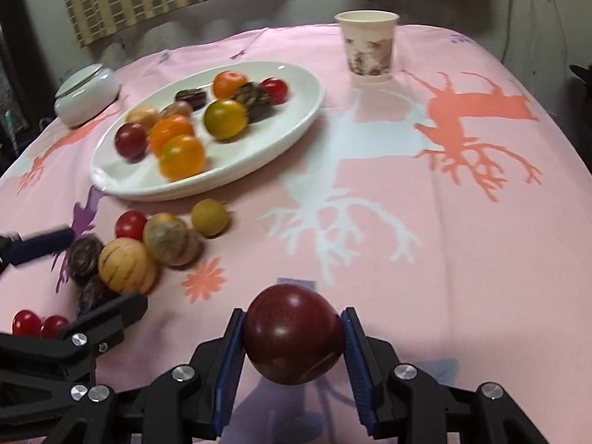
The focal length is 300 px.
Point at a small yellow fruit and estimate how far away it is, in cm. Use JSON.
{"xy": [209, 214], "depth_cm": 19.6}
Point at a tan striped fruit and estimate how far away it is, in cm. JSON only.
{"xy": [126, 267], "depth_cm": 16.2}
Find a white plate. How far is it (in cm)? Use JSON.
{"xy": [120, 173], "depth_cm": 26.6}
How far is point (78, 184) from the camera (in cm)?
28.6
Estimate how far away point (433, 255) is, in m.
0.167
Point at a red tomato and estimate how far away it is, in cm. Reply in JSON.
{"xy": [131, 223], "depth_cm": 19.6}
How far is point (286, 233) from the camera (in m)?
0.199
